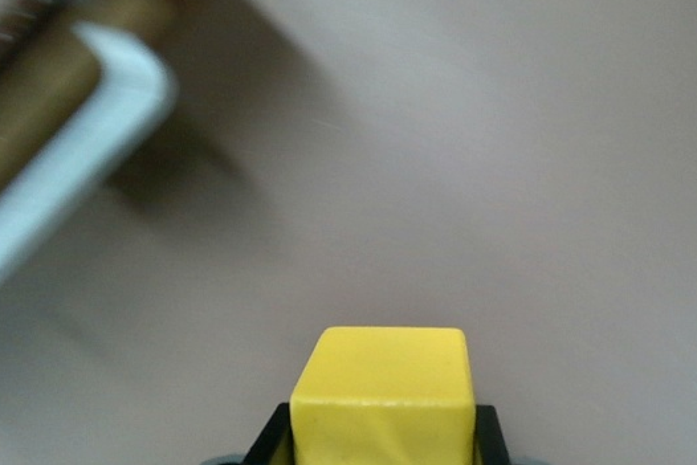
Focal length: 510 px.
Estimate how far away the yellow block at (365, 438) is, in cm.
13.7
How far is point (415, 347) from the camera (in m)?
0.17
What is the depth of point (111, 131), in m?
0.23
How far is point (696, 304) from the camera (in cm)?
36.9
